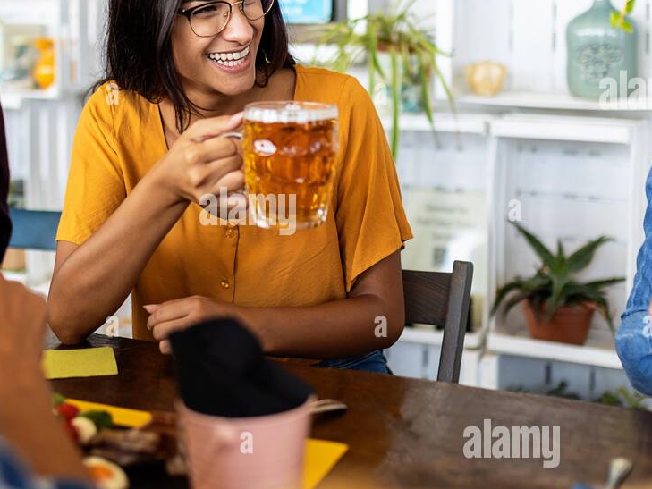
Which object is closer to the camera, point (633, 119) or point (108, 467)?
point (108, 467)

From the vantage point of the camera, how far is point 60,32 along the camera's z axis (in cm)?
407

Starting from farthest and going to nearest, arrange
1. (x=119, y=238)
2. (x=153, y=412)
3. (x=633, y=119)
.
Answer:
(x=633, y=119) → (x=119, y=238) → (x=153, y=412)

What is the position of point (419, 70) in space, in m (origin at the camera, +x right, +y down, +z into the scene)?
(0.30, -0.57, 3.67)

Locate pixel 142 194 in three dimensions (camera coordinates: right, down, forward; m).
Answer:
(-0.31, -0.09, 1.90)

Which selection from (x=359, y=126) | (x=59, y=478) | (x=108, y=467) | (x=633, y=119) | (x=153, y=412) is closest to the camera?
(x=59, y=478)

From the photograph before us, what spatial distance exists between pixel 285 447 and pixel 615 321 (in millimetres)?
2889

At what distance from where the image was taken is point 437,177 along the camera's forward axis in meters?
4.08

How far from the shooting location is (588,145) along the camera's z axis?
152 inches

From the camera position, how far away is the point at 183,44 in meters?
2.15

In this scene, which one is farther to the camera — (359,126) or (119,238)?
(359,126)

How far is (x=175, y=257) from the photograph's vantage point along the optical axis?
2.21 meters

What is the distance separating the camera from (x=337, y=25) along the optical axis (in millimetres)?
3764

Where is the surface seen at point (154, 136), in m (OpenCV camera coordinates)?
(-0.35, -0.22, 2.23)

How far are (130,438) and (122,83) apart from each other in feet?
3.68

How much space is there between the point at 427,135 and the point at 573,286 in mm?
764

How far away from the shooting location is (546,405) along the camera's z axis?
1.55 meters

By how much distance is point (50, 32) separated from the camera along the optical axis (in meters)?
4.35

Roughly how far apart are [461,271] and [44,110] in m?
2.62

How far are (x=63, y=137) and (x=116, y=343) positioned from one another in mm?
2605

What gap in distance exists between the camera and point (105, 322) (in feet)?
6.85

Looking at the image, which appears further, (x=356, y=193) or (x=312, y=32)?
(x=312, y=32)

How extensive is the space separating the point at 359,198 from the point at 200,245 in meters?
0.34
